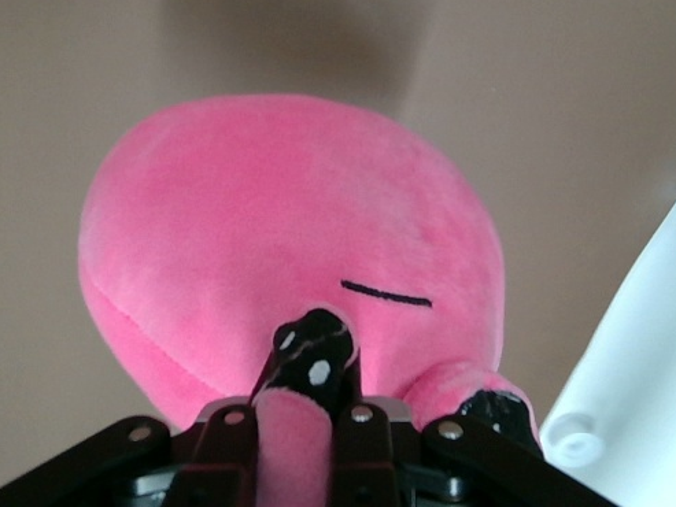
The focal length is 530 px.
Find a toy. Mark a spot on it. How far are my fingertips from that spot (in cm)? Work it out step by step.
Where the fingertips would meet: pixel (314, 373), depth: about 16.4 cm
Toy: pixel (246, 218), depth: about 20.1 cm
Forward = object depth - fingertip depth = 20.1 - 16.4 = 3.7 cm
Right of the fingertips: about -2.8 cm
Down from the fingertips: about -4.5 cm
Distance = sqrt(forward^2 + right^2 + down^2) = sqrt(3.7^2 + (-2.8)^2 + (-4.5)^2) = 6.5 cm
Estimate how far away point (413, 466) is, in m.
0.11
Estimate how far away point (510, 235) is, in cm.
52.0
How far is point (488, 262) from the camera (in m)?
0.21
